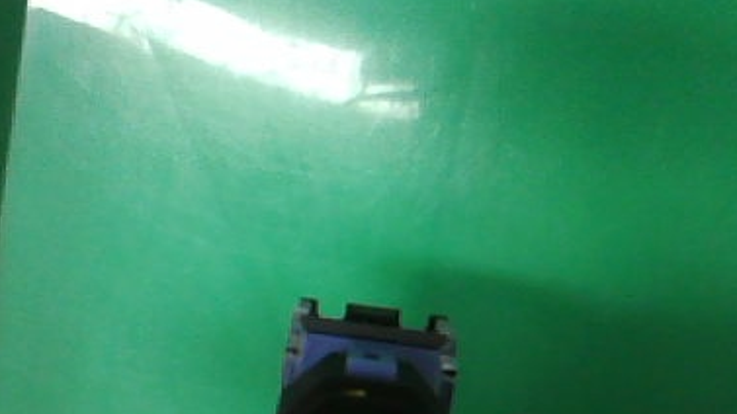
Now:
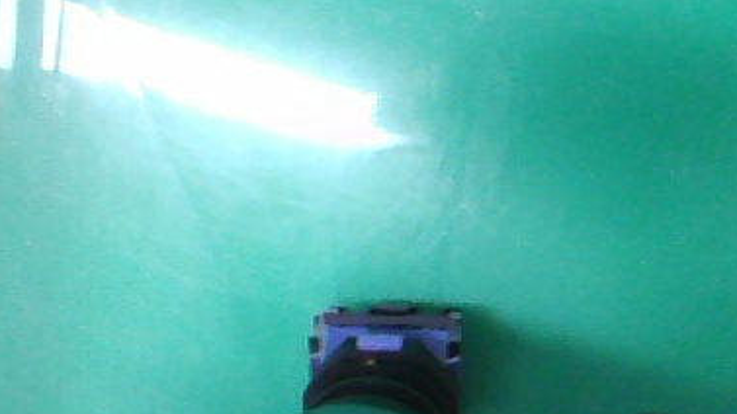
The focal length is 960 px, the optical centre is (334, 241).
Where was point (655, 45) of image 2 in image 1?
[632, 40]
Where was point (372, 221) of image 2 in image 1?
[372, 193]
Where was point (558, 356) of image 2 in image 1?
[536, 318]
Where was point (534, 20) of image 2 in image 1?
[524, 14]
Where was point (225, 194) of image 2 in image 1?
[238, 166]
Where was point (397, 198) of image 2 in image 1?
[395, 173]
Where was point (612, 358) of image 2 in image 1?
[585, 321]
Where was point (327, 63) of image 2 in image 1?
[334, 48]
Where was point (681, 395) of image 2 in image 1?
[645, 355]
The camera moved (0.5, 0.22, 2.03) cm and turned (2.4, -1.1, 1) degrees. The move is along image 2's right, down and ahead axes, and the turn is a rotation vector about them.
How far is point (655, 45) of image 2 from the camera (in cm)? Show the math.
Match in image 1: (632, 40)
Lens distortion: small
Corrected for the turn = (632, 40) rotated by (-2.4, 1.1, -1) degrees = (647, 75)
Shift in y = 75 − 45 = 30 px
Pixels from centre = 75 − 241 = -166 px
Depth = (focal length × move down − pixels from centre × move ahead) / shift = (960 × 0.22 − (-166) × 2.03) / 30 = (211.2 − (-336.98)) / 30 = 548.18 / 30 = 18.3 cm
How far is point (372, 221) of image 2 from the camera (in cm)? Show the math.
Match in image 1: (372, 193)
Lens distortion: small
Corrected for the turn = (372, 193) rotated by (-2.4, 1.1, -1) degrees = (390, 232)
Shift in x = 390 − 372 = 18 px
Pixels from centre = 390 − 334 = 56 px
Depth = (focal length × move right − pixels from centre × move ahead) / shift = (960 × 0.5 − 56 × 2.03) / 18 = (480 − 113.68) / 18 = 366.32 / 18 = 20.4 cm
